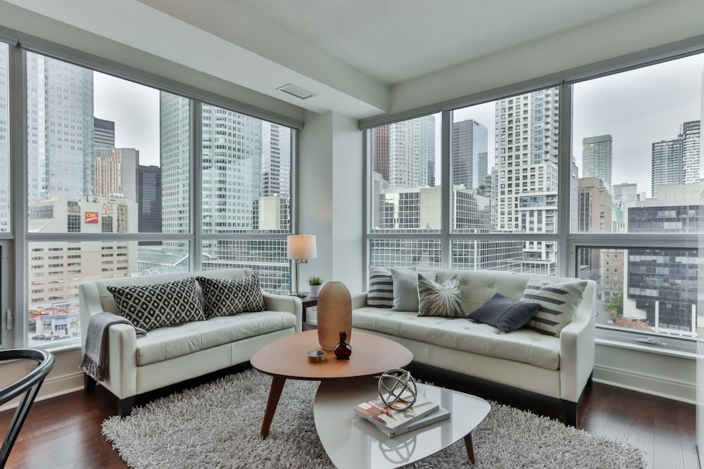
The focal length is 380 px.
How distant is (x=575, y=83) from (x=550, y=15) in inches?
24.2

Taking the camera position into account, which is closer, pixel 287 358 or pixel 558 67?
pixel 287 358

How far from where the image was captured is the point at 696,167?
2.79 meters

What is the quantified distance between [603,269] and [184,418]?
333 centimetres

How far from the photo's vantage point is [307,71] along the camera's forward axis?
3.56m

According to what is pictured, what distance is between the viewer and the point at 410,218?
4.54m

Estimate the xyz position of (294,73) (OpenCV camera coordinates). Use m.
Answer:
(-0.52, -1.47, 3.50)

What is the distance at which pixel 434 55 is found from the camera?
381 cm

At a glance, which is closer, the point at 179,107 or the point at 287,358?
the point at 287,358

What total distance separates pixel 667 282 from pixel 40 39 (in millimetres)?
4941

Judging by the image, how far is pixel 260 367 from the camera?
7.11 ft

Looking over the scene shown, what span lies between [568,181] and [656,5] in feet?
4.64

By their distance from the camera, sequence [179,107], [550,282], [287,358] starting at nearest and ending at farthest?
1. [287,358]
2. [550,282]
3. [179,107]

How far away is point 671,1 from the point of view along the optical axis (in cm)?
288

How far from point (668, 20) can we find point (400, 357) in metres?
3.21

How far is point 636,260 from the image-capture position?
3.03 meters

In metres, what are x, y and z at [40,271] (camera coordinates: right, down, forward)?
(-2.32, 0.28, 2.86)

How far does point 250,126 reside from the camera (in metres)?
4.35

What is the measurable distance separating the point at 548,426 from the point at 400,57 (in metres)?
3.39

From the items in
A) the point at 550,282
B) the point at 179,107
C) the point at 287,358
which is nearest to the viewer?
the point at 287,358

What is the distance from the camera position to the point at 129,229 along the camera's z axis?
3340mm

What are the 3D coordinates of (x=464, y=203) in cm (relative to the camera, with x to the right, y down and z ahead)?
(120, -33, 411)

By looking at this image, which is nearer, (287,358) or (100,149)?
(287,358)
